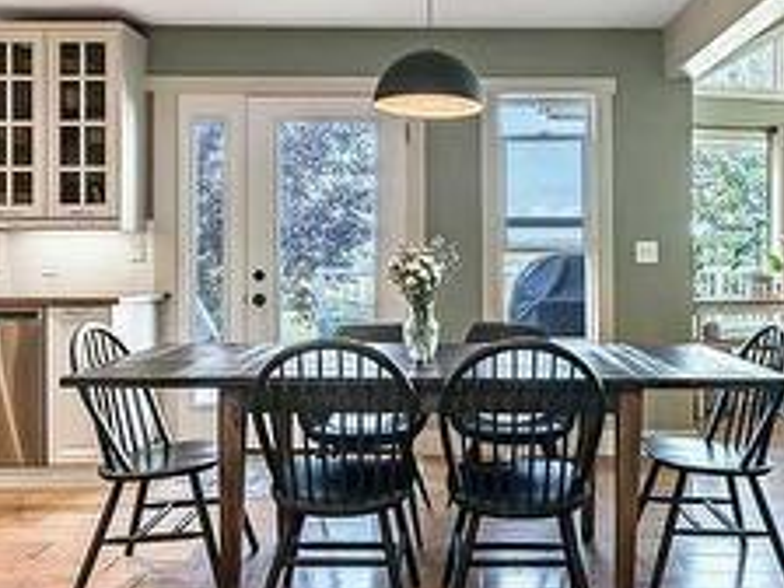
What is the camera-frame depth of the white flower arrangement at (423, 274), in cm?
339.3
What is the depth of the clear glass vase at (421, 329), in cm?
341.8
